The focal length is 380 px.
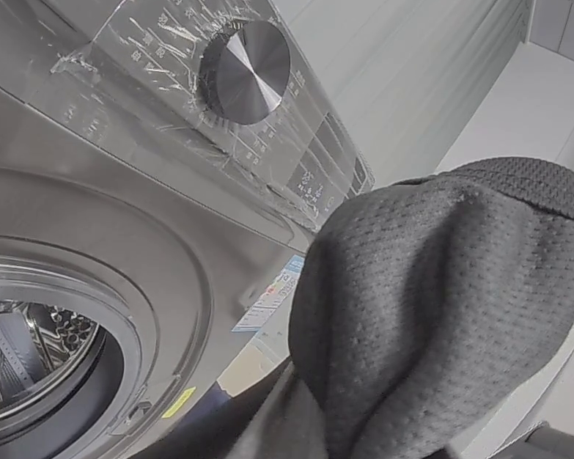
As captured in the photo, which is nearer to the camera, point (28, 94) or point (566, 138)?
point (28, 94)

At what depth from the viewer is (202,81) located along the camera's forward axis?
0.19 metres

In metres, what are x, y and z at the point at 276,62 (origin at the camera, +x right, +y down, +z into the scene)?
(-0.008, -0.094, 0.203)

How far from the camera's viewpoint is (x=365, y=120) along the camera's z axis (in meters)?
1.37

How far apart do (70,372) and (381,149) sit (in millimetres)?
1482

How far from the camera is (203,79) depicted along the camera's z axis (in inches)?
7.34

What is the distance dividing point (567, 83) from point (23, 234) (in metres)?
3.25

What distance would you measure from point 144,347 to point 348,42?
1.01 meters

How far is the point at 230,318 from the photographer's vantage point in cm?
39.6

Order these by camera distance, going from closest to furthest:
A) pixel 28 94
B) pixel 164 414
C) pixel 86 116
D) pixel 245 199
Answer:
1. pixel 28 94
2. pixel 86 116
3. pixel 245 199
4. pixel 164 414

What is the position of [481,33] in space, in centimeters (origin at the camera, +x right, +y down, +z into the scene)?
(106.6, -104.6, 172.1)

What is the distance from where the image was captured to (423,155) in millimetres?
2113

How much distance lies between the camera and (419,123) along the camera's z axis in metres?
1.77

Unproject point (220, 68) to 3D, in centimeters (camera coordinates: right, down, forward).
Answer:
(-3.5, -7.9, 17.9)

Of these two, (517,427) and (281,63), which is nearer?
(281,63)

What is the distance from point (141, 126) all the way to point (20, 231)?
0.09 metres

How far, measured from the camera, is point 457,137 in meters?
2.47

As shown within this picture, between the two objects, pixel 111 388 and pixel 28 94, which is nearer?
pixel 28 94

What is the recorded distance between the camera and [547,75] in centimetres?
233.0

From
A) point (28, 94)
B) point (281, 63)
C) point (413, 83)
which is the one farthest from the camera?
point (413, 83)

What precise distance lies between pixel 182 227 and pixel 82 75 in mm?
130

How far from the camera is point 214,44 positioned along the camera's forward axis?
0.581 ft

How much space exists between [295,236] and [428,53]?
4.601 feet
